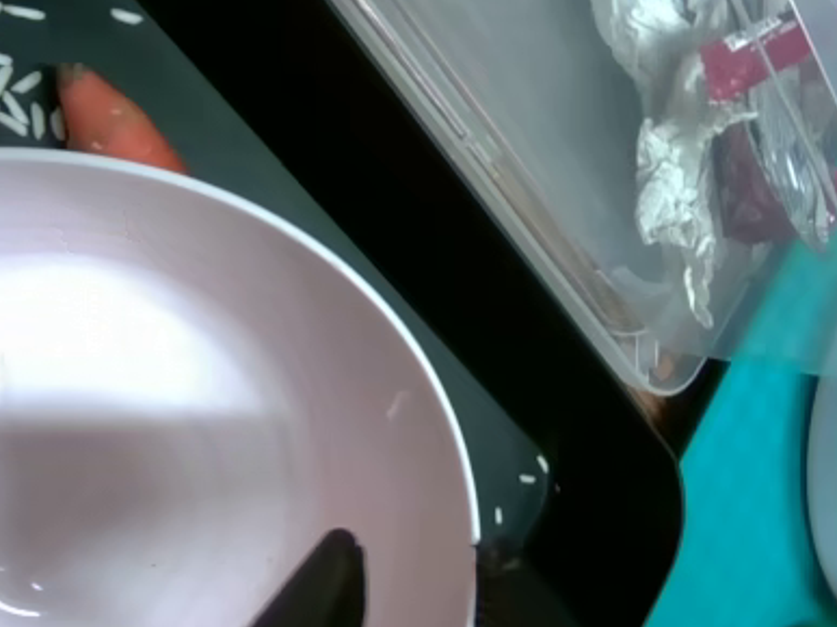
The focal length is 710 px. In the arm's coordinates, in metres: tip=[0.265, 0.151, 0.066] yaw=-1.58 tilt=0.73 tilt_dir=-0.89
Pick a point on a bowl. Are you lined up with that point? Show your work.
Bowl: at (133, 418)
Going straight down, the gripper lands at: (220, 456)
Offset right in the image ≈ -0.021 m
Offset up in the image ≈ 0.012 m
Image right, in the arm's axes = (cos(yaw), sin(yaw)) = (cos(-1.58), sin(-1.58)) = (-0.009, -1.000)
Image up, in the arm's axes = (-sin(yaw), cos(yaw)) = (1.000, -0.009)
Move = offset right * image right + offset up * image up = -0.021 * (-0.009, -1.000) + 0.012 * (1.000, -0.009) = (0.012, 0.021) m
New position = tip + move = (0.265, 0.151) + (0.012, 0.021) = (0.277, 0.172) m
Distance to move = sqrt(0.012^2 + 0.021^2) = 0.024 m
Lined up (within 0.02 m)? 0.024 >= 0.02, so no
